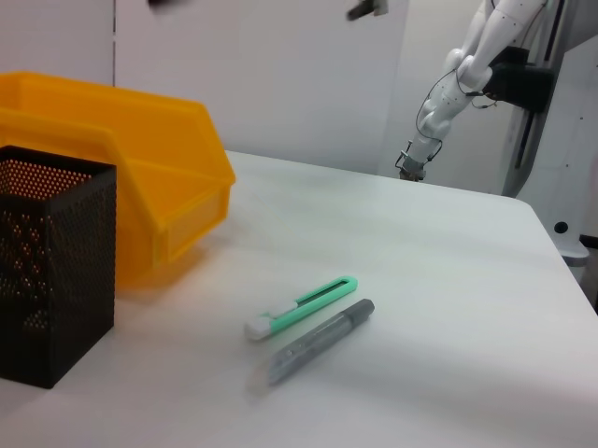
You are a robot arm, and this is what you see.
Report the depth value at the pen holder at (x=47, y=265). Give it in inches. A rough figure will do.
11 inches.

Would you say the glue at (x=322, y=340) sits under 7 inches away from the camera?
No.

In terms of depth, which comes first from the camera: point (x=116, y=349) or point (x=213, y=292)?
Point (x=116, y=349).

What's the z-distance of point (x=585, y=352) from the camera? Give it in inches. A rough figure will do.
16 inches.

How far away does point (x=417, y=52) sit from the point where this was shot? Give it in inches. A rough figure will do.
92 inches.

the knife at (x=303, y=306) further from lens than point (x=336, y=183)
No.

Give me the depth of point (x=409, y=362). Give it in inches. A rough figure will do.
15 inches.

I want to know how far point (x=587, y=149) is from the camera. Give it in inches. A rough figure will do.
75 inches.

